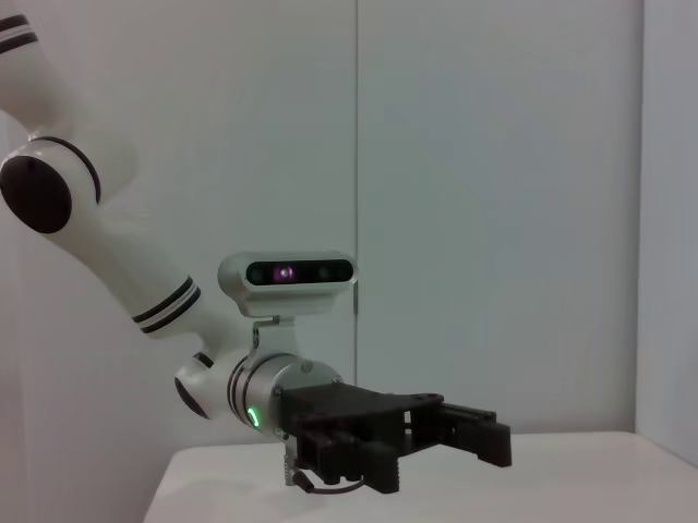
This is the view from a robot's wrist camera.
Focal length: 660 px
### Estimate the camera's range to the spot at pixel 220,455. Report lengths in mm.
767 millimetres from the camera.

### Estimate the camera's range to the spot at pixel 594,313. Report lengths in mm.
859 millimetres from the camera.

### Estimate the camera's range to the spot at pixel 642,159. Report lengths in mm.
834 millimetres from the camera.

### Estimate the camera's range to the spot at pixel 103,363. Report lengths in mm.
764 millimetres from the camera.

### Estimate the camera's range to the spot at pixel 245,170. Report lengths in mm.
752 millimetres from the camera.

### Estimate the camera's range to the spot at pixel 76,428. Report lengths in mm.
769 millimetres from the camera.

